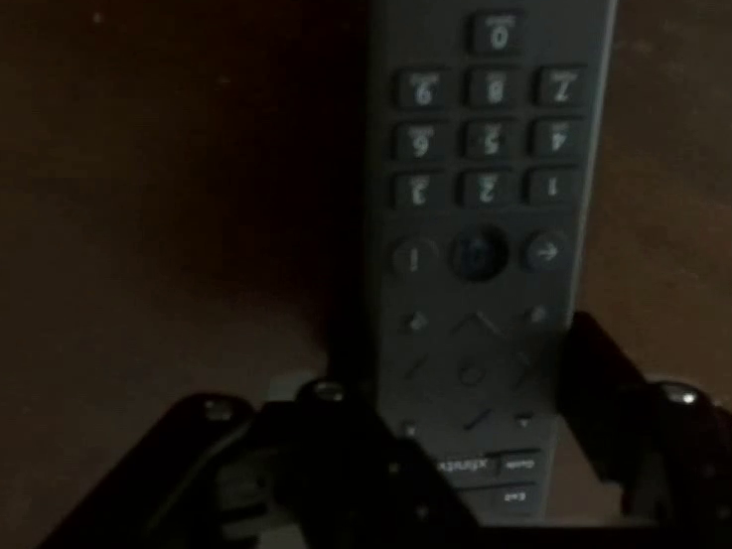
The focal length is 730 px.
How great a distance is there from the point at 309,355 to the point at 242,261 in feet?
0.096

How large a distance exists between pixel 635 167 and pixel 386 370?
0.078 metres

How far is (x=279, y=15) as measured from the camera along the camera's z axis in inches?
5.88

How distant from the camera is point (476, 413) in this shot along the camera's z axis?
158 millimetres

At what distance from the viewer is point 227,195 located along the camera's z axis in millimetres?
160

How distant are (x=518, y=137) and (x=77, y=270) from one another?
0.323ft

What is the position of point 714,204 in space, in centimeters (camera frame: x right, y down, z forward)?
(8.5, -1.7, 18.3)

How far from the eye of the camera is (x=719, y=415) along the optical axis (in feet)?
0.415

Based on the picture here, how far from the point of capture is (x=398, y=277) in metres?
0.145

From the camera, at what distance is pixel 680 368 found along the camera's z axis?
0.651ft

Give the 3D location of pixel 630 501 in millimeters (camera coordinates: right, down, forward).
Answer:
(43, 37, 123)

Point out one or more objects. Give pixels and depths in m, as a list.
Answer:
- remote [487, 215]: 0.143 m

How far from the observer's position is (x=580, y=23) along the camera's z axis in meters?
0.133

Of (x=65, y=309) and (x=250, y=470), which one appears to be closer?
(x=250, y=470)

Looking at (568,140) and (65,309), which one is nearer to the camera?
(568,140)

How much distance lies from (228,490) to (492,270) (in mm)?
67

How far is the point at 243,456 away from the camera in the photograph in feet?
0.371

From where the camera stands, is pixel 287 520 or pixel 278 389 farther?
pixel 278 389
